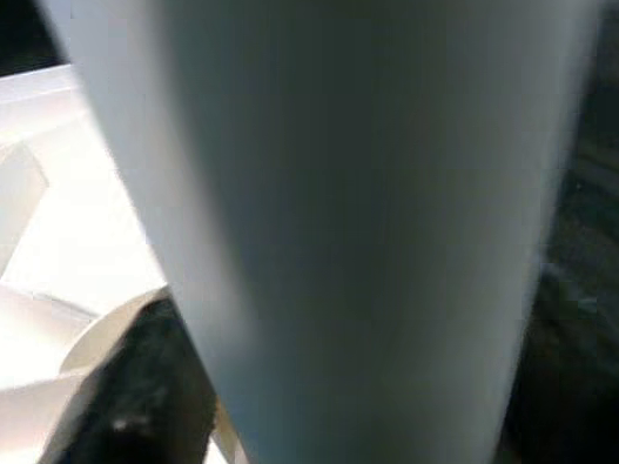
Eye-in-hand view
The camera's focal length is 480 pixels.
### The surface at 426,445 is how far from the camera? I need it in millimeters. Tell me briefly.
In this image, the depth of the surface at 426,445 is roughly 57 millimeters.

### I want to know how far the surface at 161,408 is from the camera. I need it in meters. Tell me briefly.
From where the picture was taken, the surface at 161,408 is about 0.060 meters away.

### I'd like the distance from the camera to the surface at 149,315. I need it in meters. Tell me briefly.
From the lens, the surface at 149,315 is about 0.070 meters away.

